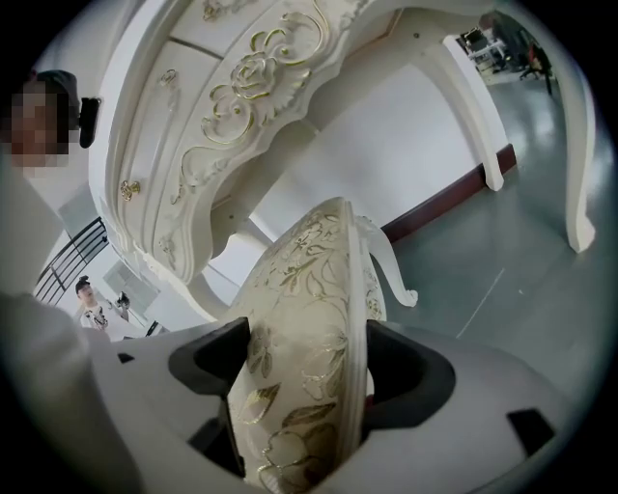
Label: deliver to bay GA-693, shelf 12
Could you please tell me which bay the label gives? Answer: Bay GA-693.
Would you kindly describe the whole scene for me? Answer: A gripper's dark-tipped jaws are around a cushioned piece with a floral pattern, beside an ornate piece of furniture with carved decoration and curved legs. The view is round and distorted, as through a fisheye lens. A person stands in the background on the left, and another person's blurred face is near the left edge.
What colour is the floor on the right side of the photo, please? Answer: The floor there is grey, with a slightly greenish tint.
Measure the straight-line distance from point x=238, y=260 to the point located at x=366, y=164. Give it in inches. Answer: 36.4 inches.
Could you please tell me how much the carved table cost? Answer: I'm sorry, but the photo can't show what the table cost.
